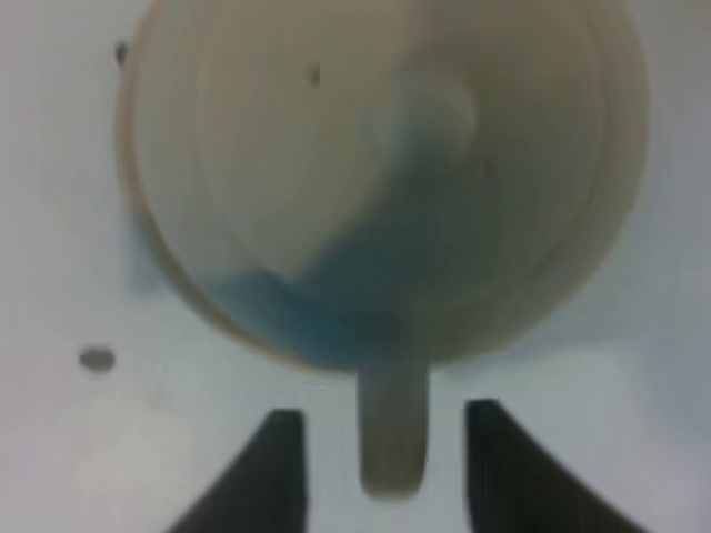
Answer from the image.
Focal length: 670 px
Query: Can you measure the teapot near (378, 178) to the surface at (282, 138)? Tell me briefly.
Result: roughly 2.5 cm
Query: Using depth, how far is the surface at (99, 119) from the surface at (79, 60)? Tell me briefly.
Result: Somewhere around 1.4 cm.
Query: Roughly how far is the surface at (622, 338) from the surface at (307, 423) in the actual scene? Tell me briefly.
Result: It comes to 8.9 cm.
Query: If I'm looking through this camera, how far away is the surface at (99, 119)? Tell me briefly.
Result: Roughly 16.8 cm from the viewpoint.
